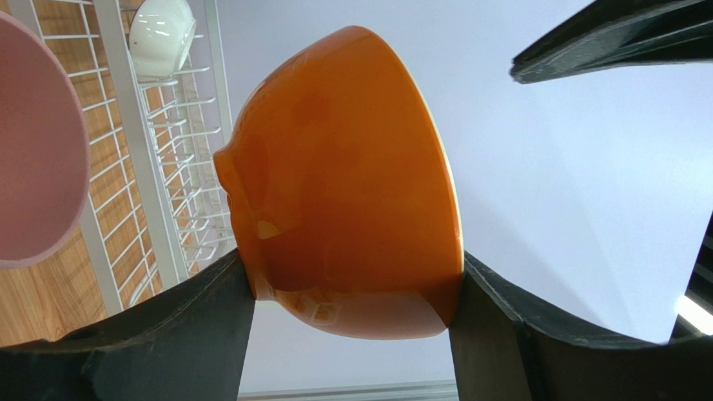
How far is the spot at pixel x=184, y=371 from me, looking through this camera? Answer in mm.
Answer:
83mm, roughly.
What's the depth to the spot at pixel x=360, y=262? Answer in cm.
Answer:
Estimated at 11.1cm.
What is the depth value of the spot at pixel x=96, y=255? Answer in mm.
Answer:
It's about 321mm away.
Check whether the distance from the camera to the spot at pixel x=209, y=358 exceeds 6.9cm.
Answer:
yes
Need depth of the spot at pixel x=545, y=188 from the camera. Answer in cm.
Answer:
69.3cm, roughly.
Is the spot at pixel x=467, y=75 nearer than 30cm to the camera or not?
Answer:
no
